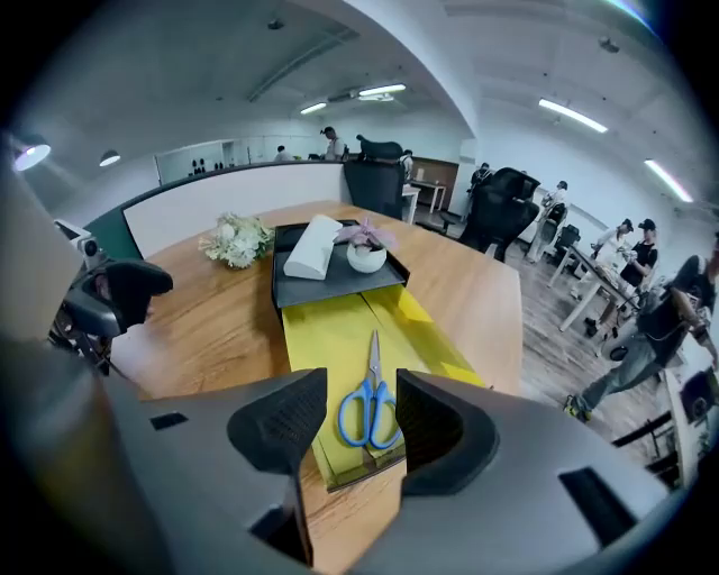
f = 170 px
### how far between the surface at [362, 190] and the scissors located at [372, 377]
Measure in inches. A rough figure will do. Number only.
42

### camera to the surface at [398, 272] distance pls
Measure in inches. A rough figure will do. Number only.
11

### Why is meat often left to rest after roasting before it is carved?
Resting helps the meat keep more of its juices when it is cut.

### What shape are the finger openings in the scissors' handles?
Oval loops

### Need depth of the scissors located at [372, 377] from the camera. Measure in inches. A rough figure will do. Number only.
8

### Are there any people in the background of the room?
Yes, several people are in the background.

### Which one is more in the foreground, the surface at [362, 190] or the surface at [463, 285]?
surface at [463, 285]

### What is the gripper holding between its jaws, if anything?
The gripper isn't holding anything; its jaws are open.

